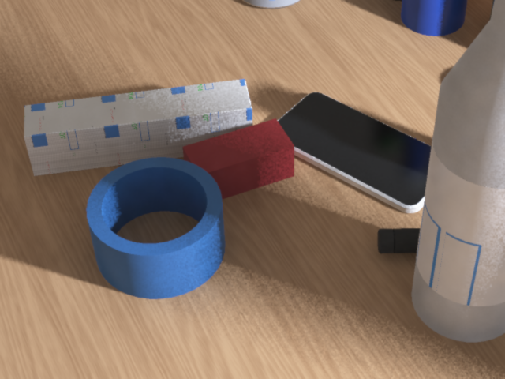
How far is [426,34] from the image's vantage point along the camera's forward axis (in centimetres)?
92.3

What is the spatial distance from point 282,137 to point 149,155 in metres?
0.112

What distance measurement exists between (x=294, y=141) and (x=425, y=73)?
15.2 cm

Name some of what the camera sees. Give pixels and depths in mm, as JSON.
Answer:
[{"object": "phone", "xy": [359, 150], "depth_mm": 806}]

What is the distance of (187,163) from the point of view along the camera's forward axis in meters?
0.744

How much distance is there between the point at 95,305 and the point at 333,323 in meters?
0.170

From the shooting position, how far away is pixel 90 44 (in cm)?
92.9

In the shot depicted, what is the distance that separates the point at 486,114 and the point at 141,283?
28.1 cm

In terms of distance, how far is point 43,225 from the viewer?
0.770m

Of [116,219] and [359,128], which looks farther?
[359,128]

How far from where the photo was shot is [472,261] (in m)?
0.624

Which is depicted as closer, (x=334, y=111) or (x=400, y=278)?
(x=400, y=278)

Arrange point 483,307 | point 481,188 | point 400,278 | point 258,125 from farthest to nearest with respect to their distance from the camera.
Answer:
point 258,125 → point 400,278 → point 483,307 → point 481,188

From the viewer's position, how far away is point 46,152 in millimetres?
791

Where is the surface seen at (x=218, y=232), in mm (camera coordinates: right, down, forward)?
(-25, 31, 713)

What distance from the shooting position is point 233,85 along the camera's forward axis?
0.812 m

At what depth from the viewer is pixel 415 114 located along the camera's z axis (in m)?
0.847

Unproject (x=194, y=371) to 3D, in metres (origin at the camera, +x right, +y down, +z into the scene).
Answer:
(-0.039, 0.123, 0.672)
